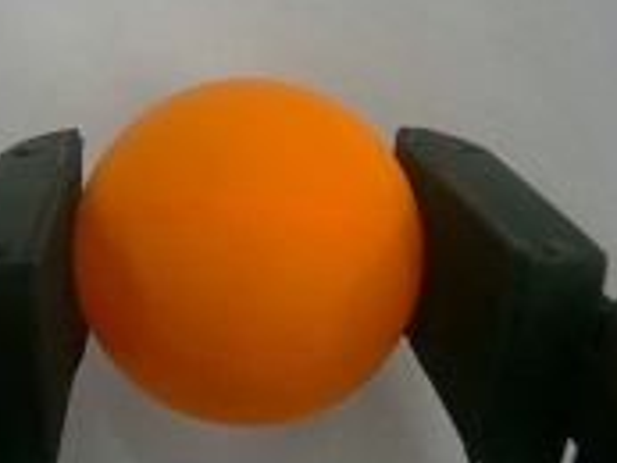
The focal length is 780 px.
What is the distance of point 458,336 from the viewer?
0.303ft

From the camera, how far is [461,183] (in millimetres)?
94

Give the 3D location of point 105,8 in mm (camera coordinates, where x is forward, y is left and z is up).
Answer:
(119, 32, 35)

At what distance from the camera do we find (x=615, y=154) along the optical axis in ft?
0.43

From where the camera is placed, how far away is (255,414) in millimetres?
93

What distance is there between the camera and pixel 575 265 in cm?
8.0

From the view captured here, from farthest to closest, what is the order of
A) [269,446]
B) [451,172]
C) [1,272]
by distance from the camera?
[269,446] → [451,172] → [1,272]

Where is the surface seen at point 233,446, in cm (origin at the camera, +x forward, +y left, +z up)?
(12.3, 1.2, -3.4)

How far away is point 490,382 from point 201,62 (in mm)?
66

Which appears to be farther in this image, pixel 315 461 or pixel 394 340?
pixel 315 461

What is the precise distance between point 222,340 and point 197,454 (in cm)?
4.2

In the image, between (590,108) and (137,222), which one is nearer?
(137,222)

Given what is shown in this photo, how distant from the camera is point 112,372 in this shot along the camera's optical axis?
120mm

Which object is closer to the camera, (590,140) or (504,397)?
(504,397)

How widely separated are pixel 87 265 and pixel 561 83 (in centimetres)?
8.2

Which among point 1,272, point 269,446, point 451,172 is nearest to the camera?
point 1,272

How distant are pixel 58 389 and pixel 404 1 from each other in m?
0.08

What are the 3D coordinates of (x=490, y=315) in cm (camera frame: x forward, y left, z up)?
(8.5, -1.8, -0.9)

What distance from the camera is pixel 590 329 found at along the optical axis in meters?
0.08

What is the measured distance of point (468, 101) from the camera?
128 millimetres

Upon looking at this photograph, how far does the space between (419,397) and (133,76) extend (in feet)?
0.22

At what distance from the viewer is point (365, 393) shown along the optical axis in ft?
0.41
